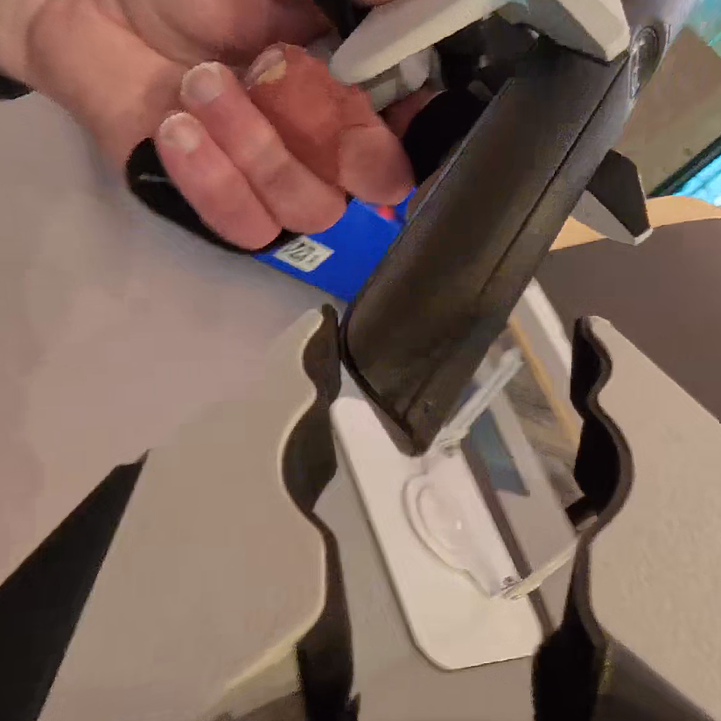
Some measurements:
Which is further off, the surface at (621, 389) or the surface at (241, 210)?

surface at (241, 210)

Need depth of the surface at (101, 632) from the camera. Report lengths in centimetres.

7.4

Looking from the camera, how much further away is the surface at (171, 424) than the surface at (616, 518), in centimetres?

34.9

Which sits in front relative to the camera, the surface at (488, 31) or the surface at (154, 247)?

surface at (488, 31)

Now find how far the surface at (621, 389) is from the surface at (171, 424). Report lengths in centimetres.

35.8

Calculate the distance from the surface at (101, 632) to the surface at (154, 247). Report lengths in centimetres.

48.5

